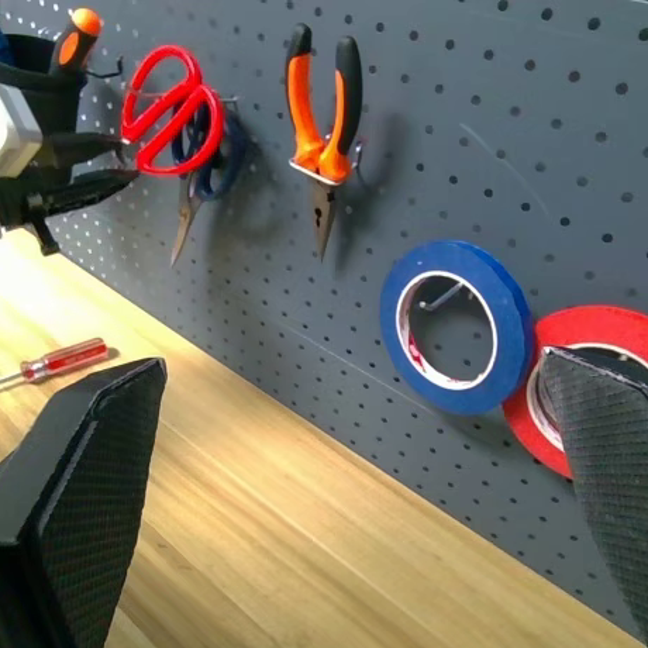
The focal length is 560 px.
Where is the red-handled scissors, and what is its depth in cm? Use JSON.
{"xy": [189, 95], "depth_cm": 39.2}
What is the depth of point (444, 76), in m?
0.325
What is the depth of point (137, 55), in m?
0.483
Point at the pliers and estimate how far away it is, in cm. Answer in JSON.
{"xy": [323, 161], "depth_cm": 36.0}
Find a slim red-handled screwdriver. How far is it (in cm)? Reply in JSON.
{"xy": [64, 359], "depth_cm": 56.0}
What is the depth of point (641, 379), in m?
0.079
